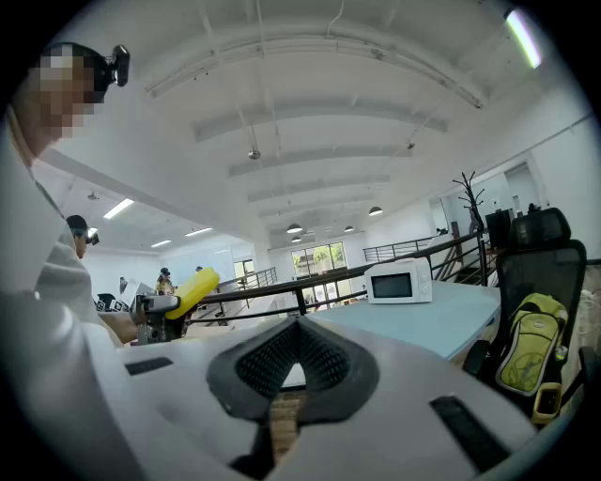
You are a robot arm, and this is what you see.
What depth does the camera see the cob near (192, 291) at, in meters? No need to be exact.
roughly 0.23 meters
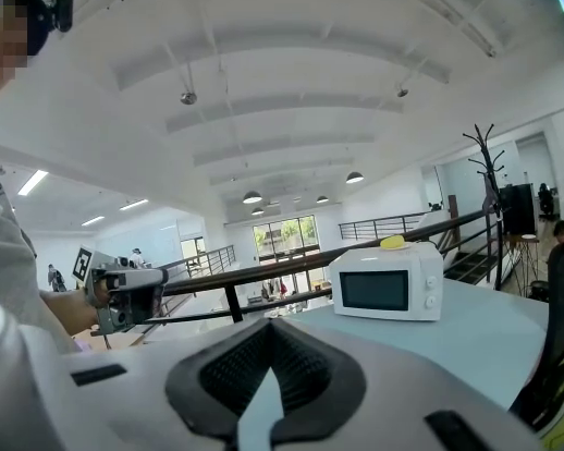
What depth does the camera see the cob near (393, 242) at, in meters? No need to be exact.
roughly 0.65 meters
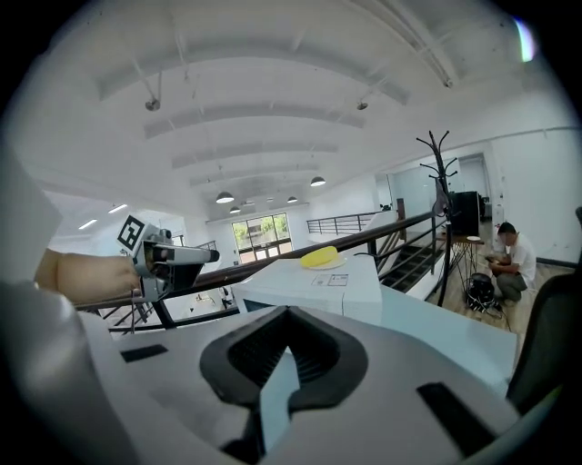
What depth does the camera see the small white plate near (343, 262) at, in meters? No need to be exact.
roughly 0.44 meters
